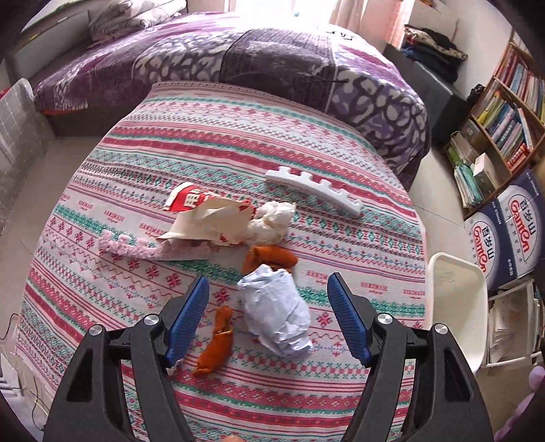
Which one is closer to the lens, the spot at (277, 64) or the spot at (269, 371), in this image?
spot at (269, 371)
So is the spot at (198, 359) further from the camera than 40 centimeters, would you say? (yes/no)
no
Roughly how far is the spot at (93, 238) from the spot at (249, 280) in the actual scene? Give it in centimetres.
22.3
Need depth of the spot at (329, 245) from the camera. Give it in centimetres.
25.0
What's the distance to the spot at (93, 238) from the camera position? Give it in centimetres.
21.0
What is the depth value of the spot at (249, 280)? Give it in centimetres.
18.9
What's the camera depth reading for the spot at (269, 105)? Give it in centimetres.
36.6
